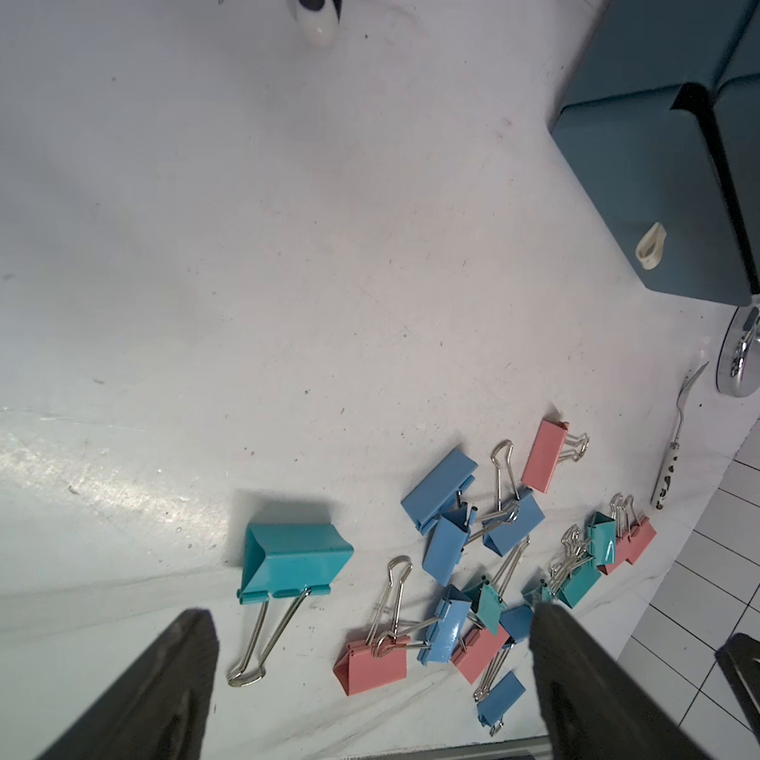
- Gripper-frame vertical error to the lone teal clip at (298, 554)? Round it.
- Move the gripper 8 centimetres down.
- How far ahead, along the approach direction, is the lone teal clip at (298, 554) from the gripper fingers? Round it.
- The lone teal clip at (298, 554): 9 centimetres.
